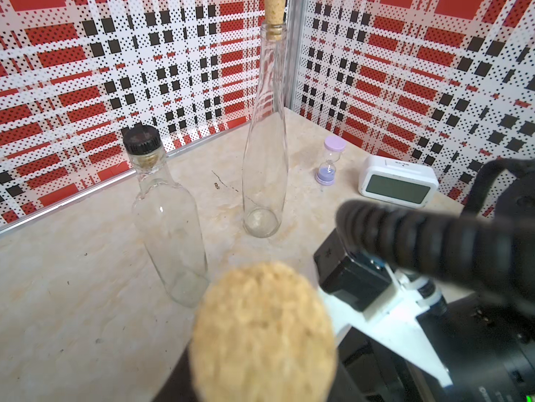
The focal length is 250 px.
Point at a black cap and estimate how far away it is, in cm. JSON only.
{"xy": [142, 138], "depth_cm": 20.4}
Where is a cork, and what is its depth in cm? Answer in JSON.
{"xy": [275, 2], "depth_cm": 24.4}
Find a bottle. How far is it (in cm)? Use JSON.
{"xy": [166, 217], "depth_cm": 24.9}
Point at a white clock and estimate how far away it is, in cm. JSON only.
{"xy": [394, 180], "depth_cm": 48.9}
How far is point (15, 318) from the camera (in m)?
0.350
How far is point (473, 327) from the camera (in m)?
0.150
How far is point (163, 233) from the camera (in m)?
0.257
